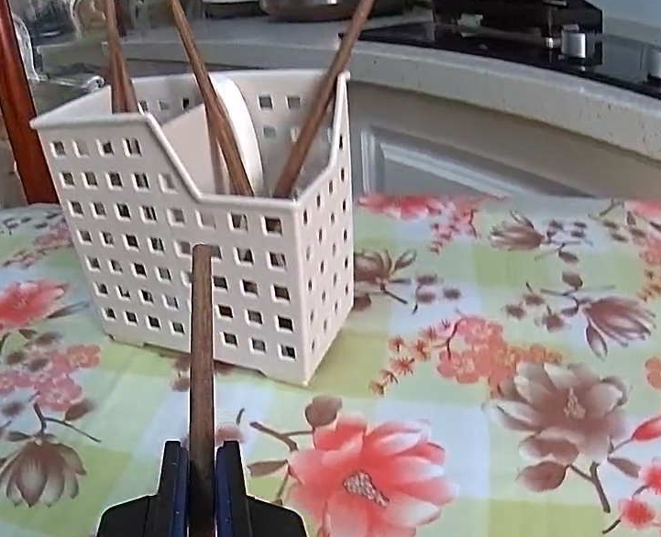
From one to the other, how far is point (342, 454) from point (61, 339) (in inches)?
8.09

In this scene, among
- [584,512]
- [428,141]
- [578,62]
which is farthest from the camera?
[428,141]

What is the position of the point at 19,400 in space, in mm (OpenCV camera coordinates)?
(-180, 77, 288)

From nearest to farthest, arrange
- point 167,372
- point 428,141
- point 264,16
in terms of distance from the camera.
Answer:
point 167,372 < point 428,141 < point 264,16

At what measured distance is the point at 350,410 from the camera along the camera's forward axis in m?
0.28

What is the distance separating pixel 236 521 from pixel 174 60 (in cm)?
109.9

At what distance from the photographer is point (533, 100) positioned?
1.700ft

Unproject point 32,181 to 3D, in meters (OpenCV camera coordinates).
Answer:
(-0.779, -0.248, 1.349)

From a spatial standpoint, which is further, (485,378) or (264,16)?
(264,16)

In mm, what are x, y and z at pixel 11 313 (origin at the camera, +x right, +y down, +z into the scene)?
(-234, 31, 371)

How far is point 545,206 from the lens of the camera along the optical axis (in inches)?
18.88

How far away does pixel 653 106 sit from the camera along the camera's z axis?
452 millimetres

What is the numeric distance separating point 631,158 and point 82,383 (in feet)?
1.60

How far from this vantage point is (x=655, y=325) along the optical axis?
330 millimetres

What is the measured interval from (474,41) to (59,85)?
44.63 inches

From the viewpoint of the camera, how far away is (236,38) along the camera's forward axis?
91.5cm

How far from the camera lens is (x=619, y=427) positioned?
0.857 ft

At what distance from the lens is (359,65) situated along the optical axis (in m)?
0.68

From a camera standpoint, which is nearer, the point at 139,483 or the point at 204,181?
the point at 139,483

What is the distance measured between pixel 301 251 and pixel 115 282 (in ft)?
0.40

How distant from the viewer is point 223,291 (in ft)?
0.92

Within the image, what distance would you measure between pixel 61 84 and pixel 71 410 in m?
1.35
